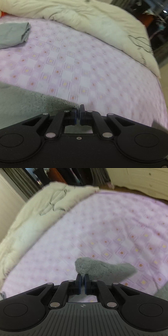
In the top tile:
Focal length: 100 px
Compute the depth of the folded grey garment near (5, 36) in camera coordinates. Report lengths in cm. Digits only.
29.7
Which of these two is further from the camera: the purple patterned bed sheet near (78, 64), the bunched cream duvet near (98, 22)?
bunched cream duvet
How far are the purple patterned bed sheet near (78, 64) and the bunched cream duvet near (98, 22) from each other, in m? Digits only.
0.392
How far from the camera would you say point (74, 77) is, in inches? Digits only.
15.1
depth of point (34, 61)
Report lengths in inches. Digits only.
13.4
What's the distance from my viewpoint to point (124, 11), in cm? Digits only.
77.3
